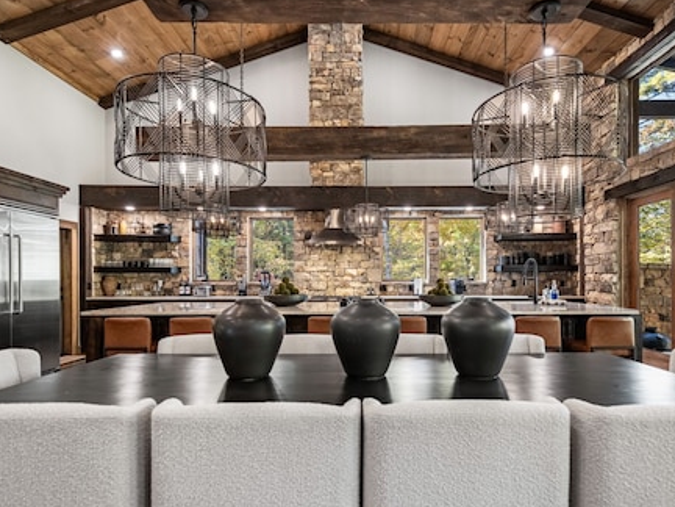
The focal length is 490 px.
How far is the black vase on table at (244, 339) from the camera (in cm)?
179.3
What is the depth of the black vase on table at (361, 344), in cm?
182.4
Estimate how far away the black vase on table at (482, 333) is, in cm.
181.9
